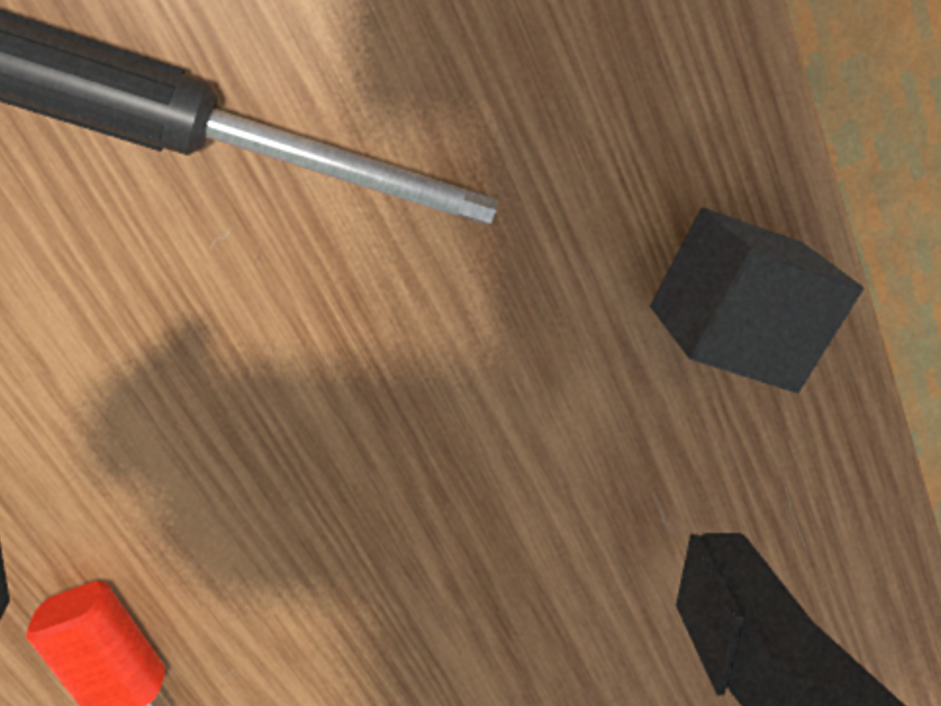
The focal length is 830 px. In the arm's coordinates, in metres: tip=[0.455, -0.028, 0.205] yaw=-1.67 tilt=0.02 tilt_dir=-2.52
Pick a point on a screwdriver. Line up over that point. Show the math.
Screwdriver: at (127, 96)
Where the gripper would land: (349, 231)
Offset right in the picture ≈ -0.056 m
Offset up in the picture ≈ 0.043 m
Picture right, in the arm's axes = (cos(yaw), sin(yaw)) = (cos(-1.67), sin(-1.67)) = (-0.099, -0.995)
Picture up, in the arm's axes = (-sin(yaw), cos(yaw)) = (0.995, -0.099)
Move = offset right × picture right + offset up × picture up = -0.056 × (-0.099, -0.995) + 0.043 × (0.995, -0.099) = (0.048, 0.051) m
Target = tip + move = (0.455, -0.028) + (0.048, 0.051) = (0.503, 0.023) m
Distance to move = √(0.048² + 0.051²) = 0.070 m
Lined up before the move (within 0.02 m)? 0.070 ≥ 0.02, so no
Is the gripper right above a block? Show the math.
Block: at (753, 300)
Where the gripper would land: (349, 231)
Offset right in the picture ≈ 0.106 m
Offset up in the picture ≈ -0.006 m
Picture right, in the arm's axes = (cos(yaw), sin(yaw)) = (cos(-1.67), sin(-1.67)) = (-0.099, -0.995)
Picture up, in the arm's axes = (-sin(yaw), cos(yaw)) = (0.995, -0.099)
Move = offset right × picture right + offset up × picture up = 0.106 × (-0.099, -0.995) + (-0.006) × (0.995, -0.099) = (-0.016, -0.105) m
Target = tip + move = (0.455, -0.028) + (-0.016, -0.105) = (0.439, -0.133) m
Distance to move = √((-0.016)² + (-0.105)²) = 0.106 m
Lined up (within 0.02 m)? 0.106 ≥ 0.02, so no
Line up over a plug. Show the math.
Plug: at (98, 650)
Where the gripper would land: (349, 231)
Offset right in the picture ≈ -0.081 m
Offset up in the picture ≈ -0.143 m
Picture right, in the arm's axes = (cos(yaw), sin(yaw)) = (cos(-1.67), sin(-1.67)) = (-0.099, -0.995)
Picture up, in the arm's axes = (-sin(yaw), cos(yaw)) = (0.995, -0.099)
Move = offset right × picture right + offset up × picture up = -0.081 × (-0.099, -0.995) + (-0.143) × (0.995, -0.099) = (-0.134, 0.095) m
Target = tip + move = (0.455, -0.028) + (-0.134, 0.095) = (0.321, 0.067) m
Distance to move = √((-0.134)² + 0.095²) = 0.164 m
Lined up before the move (within 0.02 m)? 0.164 ≥ 0.02, so no
